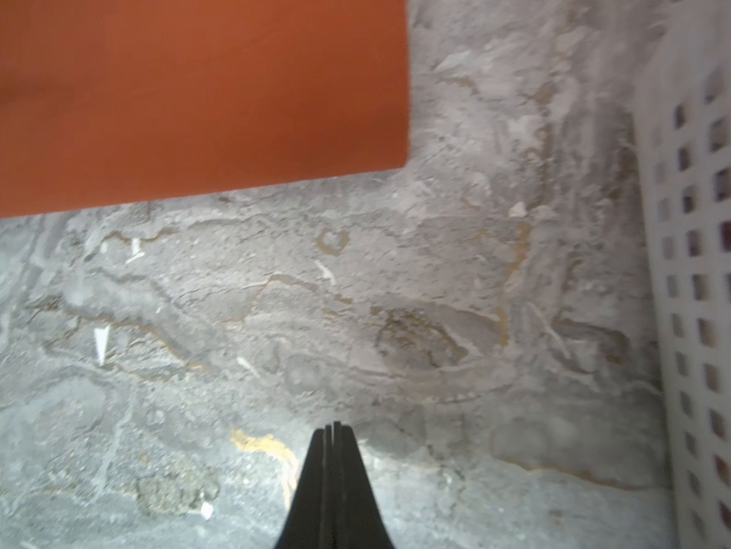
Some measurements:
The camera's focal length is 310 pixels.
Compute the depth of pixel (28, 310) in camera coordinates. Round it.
Approximately 16 cm.
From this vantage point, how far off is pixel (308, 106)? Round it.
Approximately 14 cm.
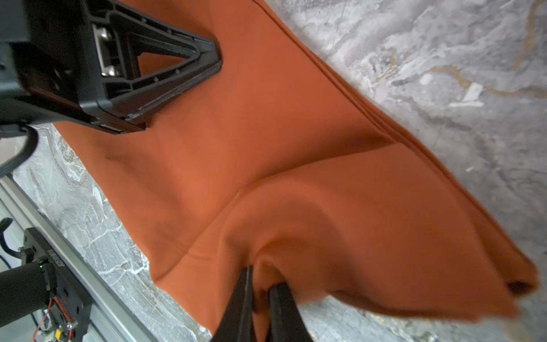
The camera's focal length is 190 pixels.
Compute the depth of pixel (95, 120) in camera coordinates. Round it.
Approximately 13 cm.
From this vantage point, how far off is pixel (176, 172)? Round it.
Approximately 16 cm.
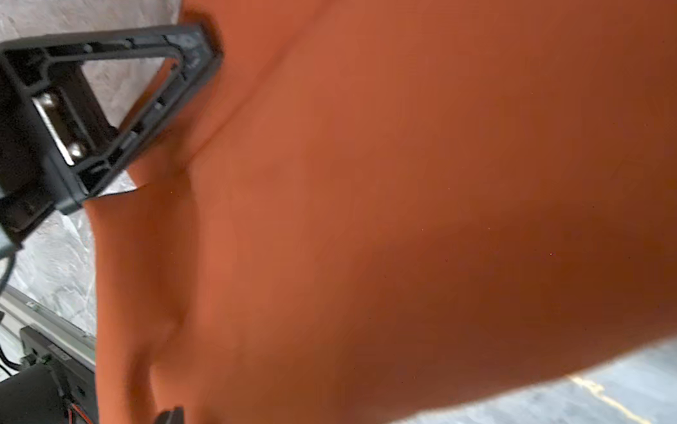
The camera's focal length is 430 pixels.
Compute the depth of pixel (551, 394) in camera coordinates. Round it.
Approximately 15 cm.
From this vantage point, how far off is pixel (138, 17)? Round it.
Approximately 20 cm.
